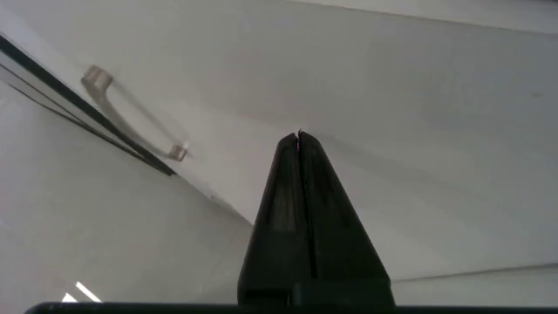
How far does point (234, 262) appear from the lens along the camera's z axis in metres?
0.942

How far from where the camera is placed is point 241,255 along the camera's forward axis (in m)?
0.947

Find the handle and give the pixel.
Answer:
(98, 79)

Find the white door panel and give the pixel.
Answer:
(418,105)
